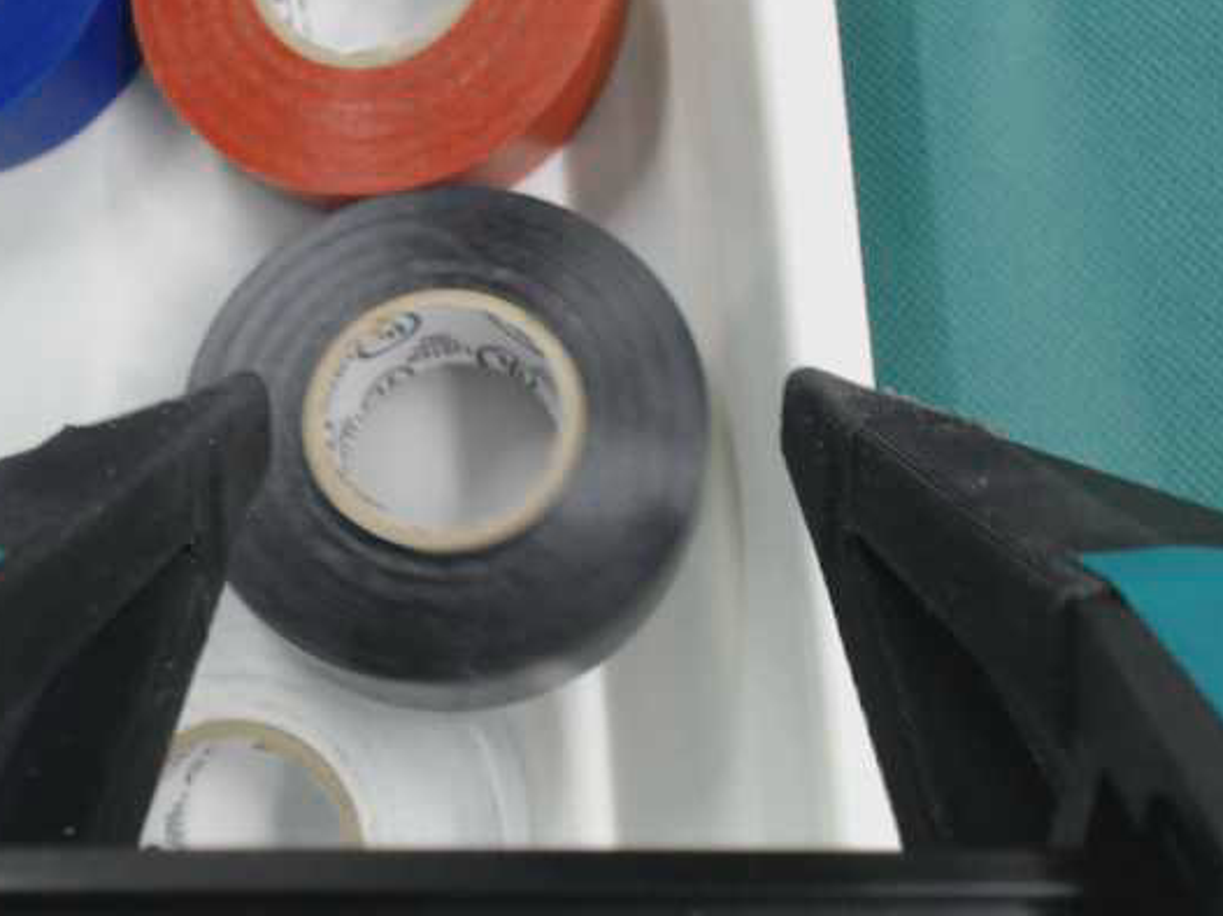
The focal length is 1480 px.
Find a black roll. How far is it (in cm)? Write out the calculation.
Location: (491, 614)
Edge pixels: (411, 195), (511, 701)
Apparent size = sqrt((511 - 411)**2 + (701 - 195)**2) = 516 px
Physical size ~ 7.0 cm
Distance = focal length * physical size / apparent size = 1480 * 7.0 / 516 = 20.1 cm
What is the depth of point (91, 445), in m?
0.131
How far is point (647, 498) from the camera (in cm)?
18.9
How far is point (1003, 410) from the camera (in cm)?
20.9
